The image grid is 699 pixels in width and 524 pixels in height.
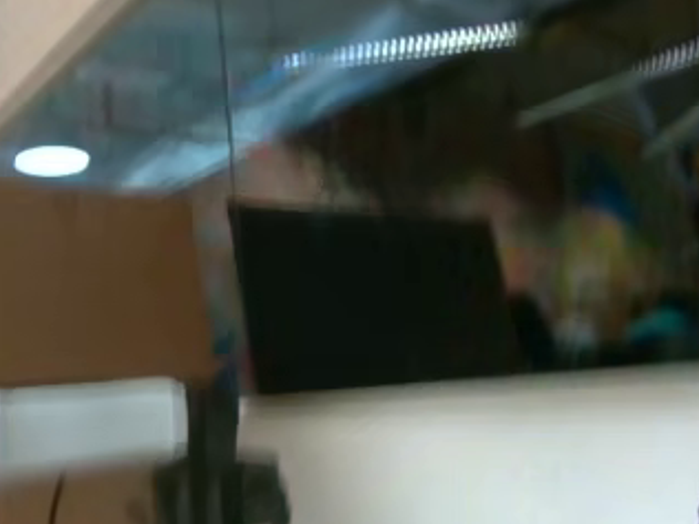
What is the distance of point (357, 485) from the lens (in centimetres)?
99.8

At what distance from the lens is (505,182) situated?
121.94 inches

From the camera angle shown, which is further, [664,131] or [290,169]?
[290,169]

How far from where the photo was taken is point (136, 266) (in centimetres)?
113.3

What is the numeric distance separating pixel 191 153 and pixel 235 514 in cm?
284.5

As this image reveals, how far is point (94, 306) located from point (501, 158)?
7.770 ft

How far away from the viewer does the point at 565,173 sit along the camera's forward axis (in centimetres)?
305.8

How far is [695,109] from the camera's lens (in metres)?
2.72

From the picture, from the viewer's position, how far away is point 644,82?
2855 mm

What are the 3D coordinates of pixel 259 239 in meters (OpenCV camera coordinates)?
(-0.148, -0.037, 1.167)

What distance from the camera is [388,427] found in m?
0.96

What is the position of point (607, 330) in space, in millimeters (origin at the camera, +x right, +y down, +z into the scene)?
(984, 259, 2867)

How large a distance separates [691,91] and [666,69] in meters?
0.14

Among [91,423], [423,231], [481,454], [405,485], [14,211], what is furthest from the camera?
[423,231]

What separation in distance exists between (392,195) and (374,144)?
255 millimetres

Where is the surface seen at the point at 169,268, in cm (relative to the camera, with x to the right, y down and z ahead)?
(-30.0, 1.1, 117.3)

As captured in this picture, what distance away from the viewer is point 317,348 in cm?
119.3

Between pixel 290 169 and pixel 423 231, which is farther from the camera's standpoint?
pixel 290 169

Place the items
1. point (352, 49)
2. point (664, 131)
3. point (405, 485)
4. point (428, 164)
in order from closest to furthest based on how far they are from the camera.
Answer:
1. point (405, 485)
2. point (664, 131)
3. point (352, 49)
4. point (428, 164)

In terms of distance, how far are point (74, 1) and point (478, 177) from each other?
1.94 metres

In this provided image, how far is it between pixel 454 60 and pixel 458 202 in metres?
0.66

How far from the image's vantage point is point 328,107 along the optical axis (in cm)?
342.0

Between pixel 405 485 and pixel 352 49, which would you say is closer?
pixel 405 485
